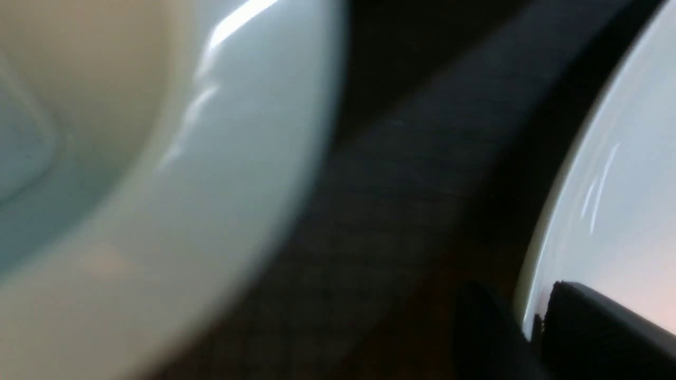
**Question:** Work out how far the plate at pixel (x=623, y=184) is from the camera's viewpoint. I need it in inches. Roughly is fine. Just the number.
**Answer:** 6

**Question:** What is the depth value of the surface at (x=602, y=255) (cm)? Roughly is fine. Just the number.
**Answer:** 14

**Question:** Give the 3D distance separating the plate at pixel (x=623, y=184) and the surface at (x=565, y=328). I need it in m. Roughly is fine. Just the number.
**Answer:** 0.06

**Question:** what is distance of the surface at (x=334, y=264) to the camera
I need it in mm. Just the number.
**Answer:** 122

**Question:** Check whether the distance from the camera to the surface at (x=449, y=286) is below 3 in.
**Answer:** No.

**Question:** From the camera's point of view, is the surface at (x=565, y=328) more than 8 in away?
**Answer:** No.

